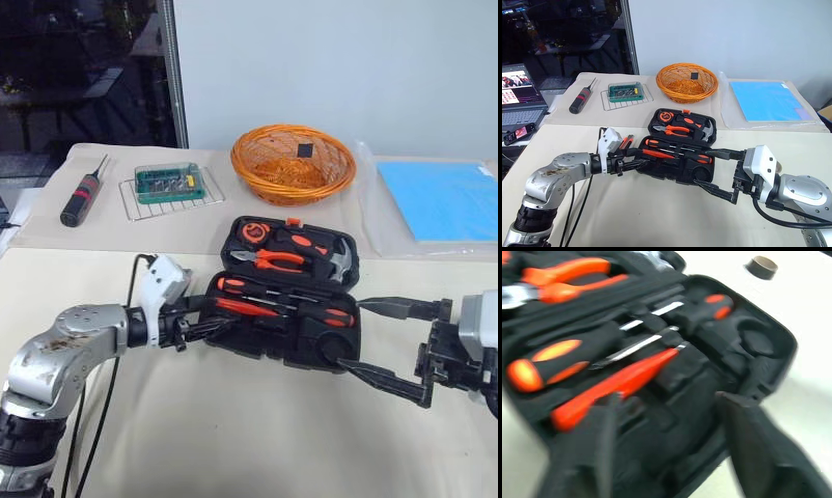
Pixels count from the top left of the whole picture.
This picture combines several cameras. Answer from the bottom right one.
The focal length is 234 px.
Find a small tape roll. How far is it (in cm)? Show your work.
Location: (760, 267)
Opposite edges: (751, 260), (774, 274)
Apparent span = sqrt((774 - 751)**2 + (274 - 260)**2) = 27 px
Physical span ~ 4.3 cm
Distance from the camera = focal length * physical span / apparent span = 234 * 4.3 / 27 = 37.3 cm
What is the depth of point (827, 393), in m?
0.226
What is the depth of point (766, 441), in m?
0.068
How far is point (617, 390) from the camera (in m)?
0.140
